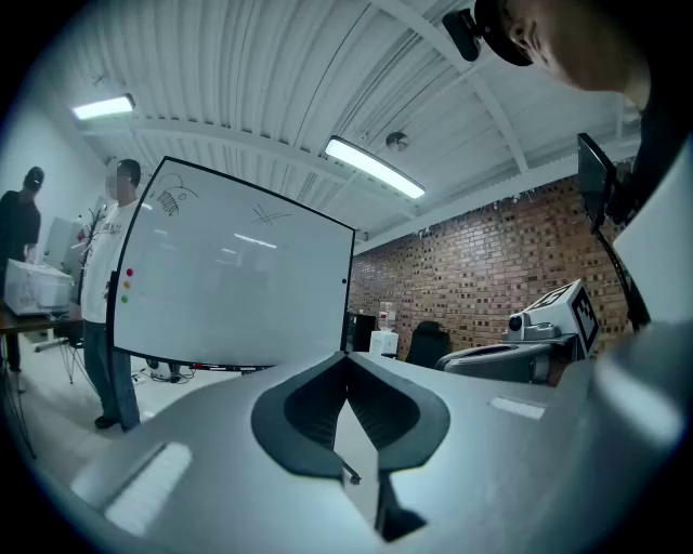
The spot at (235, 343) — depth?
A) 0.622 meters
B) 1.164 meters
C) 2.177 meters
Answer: A) 0.622 meters
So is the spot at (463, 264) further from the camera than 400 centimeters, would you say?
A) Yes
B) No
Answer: B) No
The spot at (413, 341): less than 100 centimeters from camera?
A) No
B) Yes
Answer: A) No
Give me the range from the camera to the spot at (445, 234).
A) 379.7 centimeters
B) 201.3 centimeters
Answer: B) 201.3 centimeters
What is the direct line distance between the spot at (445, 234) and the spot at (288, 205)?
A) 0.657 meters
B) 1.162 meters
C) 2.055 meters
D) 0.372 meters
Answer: C) 2.055 meters
